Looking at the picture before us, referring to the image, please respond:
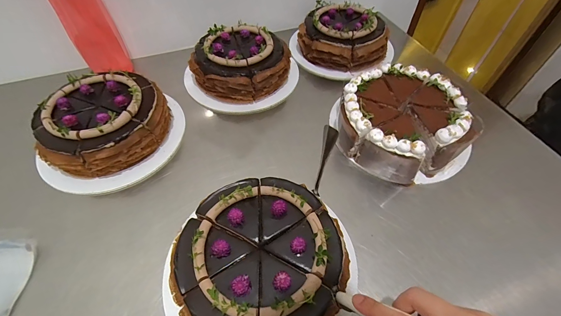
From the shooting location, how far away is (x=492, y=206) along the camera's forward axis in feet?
1.19

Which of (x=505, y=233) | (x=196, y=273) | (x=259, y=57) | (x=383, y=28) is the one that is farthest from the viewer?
(x=383, y=28)

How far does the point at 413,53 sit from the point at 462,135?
0.34m

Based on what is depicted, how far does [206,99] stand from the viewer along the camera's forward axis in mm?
483

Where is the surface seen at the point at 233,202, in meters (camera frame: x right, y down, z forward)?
(-0.051, 0.049, 0.300)

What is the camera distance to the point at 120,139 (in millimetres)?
358

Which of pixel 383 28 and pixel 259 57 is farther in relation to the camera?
pixel 383 28

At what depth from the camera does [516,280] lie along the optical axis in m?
0.31

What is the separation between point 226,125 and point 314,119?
5.71 inches

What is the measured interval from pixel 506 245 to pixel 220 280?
1.101 ft

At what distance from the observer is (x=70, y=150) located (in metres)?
0.35

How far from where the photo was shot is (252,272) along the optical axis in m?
0.26

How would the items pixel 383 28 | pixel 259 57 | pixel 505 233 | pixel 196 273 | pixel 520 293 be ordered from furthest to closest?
pixel 383 28 → pixel 259 57 → pixel 505 233 → pixel 520 293 → pixel 196 273

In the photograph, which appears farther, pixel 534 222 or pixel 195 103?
pixel 195 103

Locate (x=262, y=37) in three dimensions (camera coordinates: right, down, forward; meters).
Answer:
(-0.033, -0.215, 0.493)

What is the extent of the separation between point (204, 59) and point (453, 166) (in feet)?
1.40

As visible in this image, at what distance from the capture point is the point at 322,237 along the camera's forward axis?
0.27m

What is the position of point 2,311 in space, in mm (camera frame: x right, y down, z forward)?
(-289, 159, 286)

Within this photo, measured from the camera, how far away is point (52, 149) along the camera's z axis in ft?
1.13

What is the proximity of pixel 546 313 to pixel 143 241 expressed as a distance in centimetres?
44.8

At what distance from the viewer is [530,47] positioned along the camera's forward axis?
1.10 m

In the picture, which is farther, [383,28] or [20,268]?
[383,28]

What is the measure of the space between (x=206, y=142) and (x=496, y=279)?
1.338 ft
